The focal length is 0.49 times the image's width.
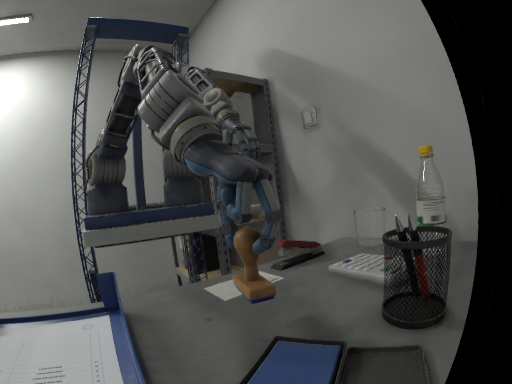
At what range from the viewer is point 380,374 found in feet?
0.475

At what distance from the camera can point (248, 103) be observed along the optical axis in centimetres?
129.2

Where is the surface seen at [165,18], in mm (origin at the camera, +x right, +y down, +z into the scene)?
(-850, -1629, 1827)

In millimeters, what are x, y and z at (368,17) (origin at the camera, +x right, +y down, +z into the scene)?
(443, -686, 738)

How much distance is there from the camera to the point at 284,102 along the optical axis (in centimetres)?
120.0

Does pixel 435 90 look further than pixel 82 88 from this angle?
No

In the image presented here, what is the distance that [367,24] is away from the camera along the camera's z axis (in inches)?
29.54

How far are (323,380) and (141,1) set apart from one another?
2452mm

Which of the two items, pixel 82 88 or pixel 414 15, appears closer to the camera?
pixel 414 15

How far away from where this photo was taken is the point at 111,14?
5.083 feet

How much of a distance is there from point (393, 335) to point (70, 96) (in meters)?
2.802

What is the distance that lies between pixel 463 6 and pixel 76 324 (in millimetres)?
463

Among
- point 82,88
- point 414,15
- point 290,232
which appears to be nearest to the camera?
point 414,15

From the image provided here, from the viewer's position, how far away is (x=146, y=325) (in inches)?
10.86

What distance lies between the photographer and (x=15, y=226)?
1.500m

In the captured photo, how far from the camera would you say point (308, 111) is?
1.051 meters

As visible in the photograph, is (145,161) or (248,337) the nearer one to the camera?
(248,337)

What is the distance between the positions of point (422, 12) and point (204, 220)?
1.053 meters

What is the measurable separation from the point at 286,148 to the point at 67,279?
7.381ft

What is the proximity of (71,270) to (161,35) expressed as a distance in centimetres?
211.5

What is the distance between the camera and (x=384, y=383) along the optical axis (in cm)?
13.3

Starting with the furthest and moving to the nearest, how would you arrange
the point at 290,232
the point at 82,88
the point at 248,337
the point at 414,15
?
the point at 82,88
the point at 290,232
the point at 414,15
the point at 248,337

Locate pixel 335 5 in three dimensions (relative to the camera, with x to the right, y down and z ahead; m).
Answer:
(0.353, -0.828, 0.846)
